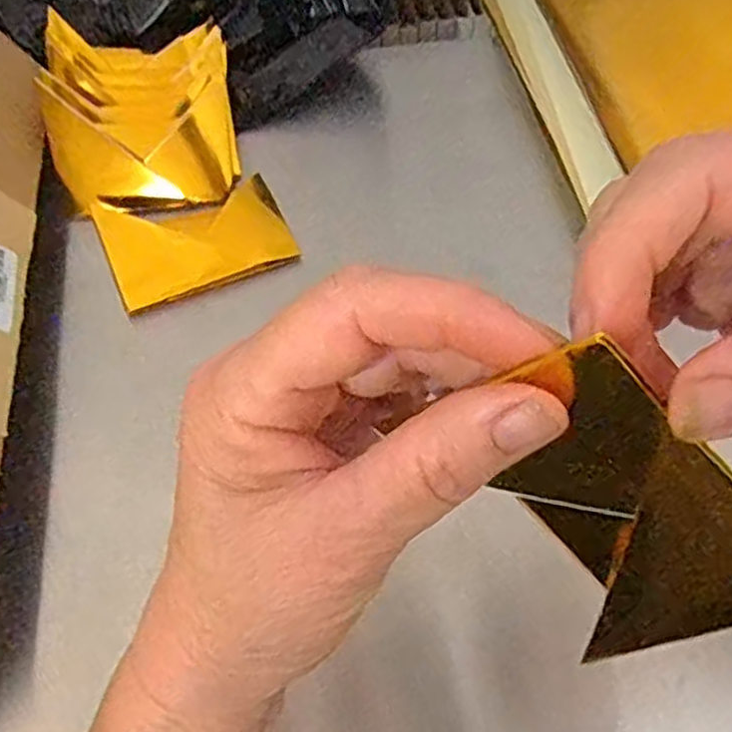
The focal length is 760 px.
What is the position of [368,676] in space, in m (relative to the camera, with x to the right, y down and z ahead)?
(0.002, 0.201, 0.487)

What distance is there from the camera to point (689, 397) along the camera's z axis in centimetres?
14.9

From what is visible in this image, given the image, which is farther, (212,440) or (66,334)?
(66,334)

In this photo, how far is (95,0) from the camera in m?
0.484

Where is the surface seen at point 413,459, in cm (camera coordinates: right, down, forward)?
(1.0, 2.0, 16.2)

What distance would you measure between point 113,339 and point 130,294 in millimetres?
26

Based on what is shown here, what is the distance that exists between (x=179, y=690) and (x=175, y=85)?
1.261 ft

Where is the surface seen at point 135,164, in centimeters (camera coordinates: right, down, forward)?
(-13.1, -11.4, 42.7)

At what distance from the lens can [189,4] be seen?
49.3cm

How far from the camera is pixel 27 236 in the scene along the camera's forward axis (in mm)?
398

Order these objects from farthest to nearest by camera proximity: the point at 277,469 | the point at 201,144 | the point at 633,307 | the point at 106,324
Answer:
the point at 201,144 > the point at 106,324 > the point at 277,469 > the point at 633,307

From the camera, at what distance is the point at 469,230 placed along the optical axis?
51.3cm

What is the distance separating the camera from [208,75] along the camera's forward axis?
0.443 m

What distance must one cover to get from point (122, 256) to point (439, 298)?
0.976 ft

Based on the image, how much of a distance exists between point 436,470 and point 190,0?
17.37 inches

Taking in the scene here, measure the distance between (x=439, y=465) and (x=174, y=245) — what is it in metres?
0.297

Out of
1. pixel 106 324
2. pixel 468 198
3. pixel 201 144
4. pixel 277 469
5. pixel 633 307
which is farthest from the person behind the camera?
pixel 468 198

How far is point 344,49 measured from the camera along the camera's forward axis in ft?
1.680

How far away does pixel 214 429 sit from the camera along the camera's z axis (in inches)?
6.82

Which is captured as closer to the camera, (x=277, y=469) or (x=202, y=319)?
(x=277, y=469)

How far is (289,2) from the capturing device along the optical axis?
501mm

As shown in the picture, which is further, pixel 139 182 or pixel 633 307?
pixel 139 182
